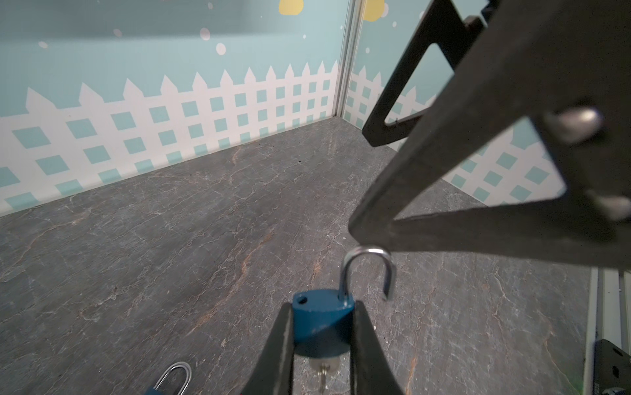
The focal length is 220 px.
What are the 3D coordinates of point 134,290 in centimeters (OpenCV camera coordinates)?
(-25.0, 12.6, 29.7)

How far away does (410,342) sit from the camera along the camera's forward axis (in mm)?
294

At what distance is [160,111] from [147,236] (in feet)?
0.828

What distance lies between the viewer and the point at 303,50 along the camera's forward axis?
2.006 ft

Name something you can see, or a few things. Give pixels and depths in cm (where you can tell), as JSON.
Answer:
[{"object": "held padlock", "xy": [320, 318], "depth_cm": 8.5}, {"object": "key", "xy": [322, 371], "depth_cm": 9.9}, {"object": "sprung shackle", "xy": [345, 273]}]

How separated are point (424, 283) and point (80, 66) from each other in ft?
2.123

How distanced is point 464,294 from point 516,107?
0.408 m

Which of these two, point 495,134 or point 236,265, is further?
point 236,265

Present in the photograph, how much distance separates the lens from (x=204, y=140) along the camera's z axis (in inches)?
21.73

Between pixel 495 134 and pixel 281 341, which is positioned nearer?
pixel 495 134

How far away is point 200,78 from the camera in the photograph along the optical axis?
1.570 feet

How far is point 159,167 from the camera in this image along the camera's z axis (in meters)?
0.512

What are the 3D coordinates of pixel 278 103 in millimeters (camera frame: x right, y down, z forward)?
(-120, -239, 643)

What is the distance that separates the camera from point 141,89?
42.1cm

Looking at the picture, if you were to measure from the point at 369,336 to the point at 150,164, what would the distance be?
58.9 centimetres

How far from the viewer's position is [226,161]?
516 mm

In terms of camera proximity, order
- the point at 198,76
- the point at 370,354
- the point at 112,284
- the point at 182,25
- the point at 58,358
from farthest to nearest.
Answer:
the point at 198,76 → the point at 182,25 → the point at 112,284 → the point at 58,358 → the point at 370,354

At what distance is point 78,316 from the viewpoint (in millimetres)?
269
